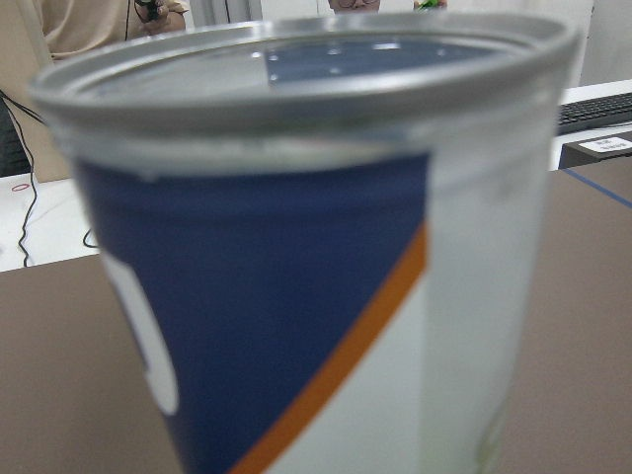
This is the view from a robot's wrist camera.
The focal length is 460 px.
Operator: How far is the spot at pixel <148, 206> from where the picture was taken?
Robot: 12.4 centimetres
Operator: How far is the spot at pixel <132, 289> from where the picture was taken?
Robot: 14.6 centimetres
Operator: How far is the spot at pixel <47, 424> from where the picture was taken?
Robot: 31.7 centimetres
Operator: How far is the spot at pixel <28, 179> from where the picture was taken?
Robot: 105.2 centimetres
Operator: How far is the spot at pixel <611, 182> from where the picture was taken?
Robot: 55.2 centimetres
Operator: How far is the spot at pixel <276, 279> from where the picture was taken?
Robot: 12.2 centimetres
